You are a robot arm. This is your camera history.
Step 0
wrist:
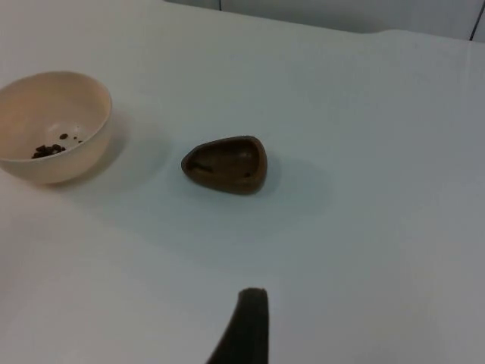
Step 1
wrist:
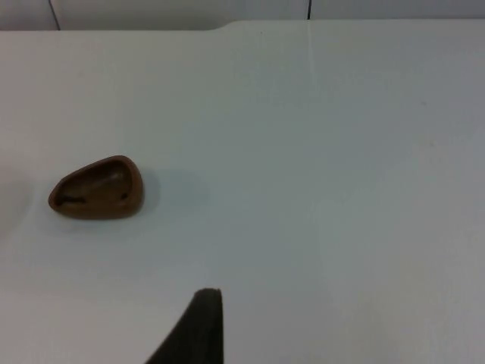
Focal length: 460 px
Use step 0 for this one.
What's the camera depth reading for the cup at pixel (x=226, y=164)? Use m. Looks like 0.522 m.
